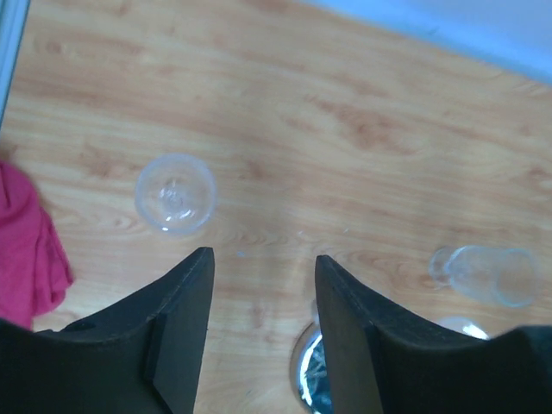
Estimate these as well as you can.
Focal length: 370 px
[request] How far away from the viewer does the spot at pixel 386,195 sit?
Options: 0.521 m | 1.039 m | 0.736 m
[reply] 0.521 m
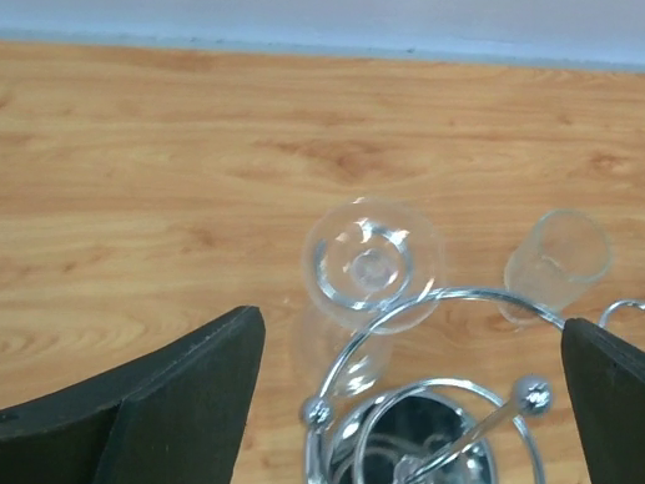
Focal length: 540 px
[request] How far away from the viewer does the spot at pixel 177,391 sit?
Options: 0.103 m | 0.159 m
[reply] 0.103 m
